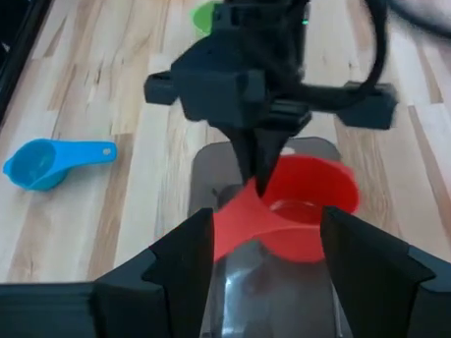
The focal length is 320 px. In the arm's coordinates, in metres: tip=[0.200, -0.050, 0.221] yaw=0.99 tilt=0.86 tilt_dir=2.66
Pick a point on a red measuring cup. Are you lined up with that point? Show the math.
Red measuring cup: at (241, 225)
Going straight down, the gripper lands at: (276, 299)
Offset right in the image ≈ -0.022 m
Offset up in the image ≈ 0.039 m
Image right, in the arm's axes = (cos(yaw), sin(yaw)) = (cos(0.99), sin(0.99)) = (0.549, 0.836)
Image up, in the arm's axes = (-sin(yaw), cos(yaw)) = (-0.836, 0.549)
Move = offset right × image right + offset up × image up = -0.022 × (0.549, 0.836) + 0.039 × (-0.836, 0.549) = (-0.045, 0.003) m
Target = tip + move = (0.200, -0.050) + (-0.045, 0.003) = (0.155, -0.047) m
Length of the move = √((-0.045)² + 0.003²) = 0.045 m
Lined up (within 0.02 m)? 0.045 ≥ 0.02, so no
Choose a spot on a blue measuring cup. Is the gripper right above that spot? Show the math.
Blue measuring cup: at (40, 163)
Going straight down, the gripper lands at: (276, 299)
Offset right in the image ≈ -0.303 m
Offset up in the image ≈ 0.173 m
Image right, in the arm's axes = (cos(yaw), sin(yaw)) = (cos(0.99), sin(0.99)) = (0.549, 0.836)
Image up, in the arm's axes = (-sin(yaw), cos(yaw)) = (-0.836, 0.549)
Move = offset right × image right + offset up × image up = -0.303 × (0.549, 0.836) + 0.173 × (-0.836, 0.549) = (-0.311, -0.158) m
Target = tip + move = (0.200, -0.050) + (-0.311, -0.158) = (-0.111, -0.208) m
Length of the move = √((-0.311)² + (-0.158)²) = 0.349 m
Lined up (within 0.02 m)? 0.349 ≥ 0.02, so no
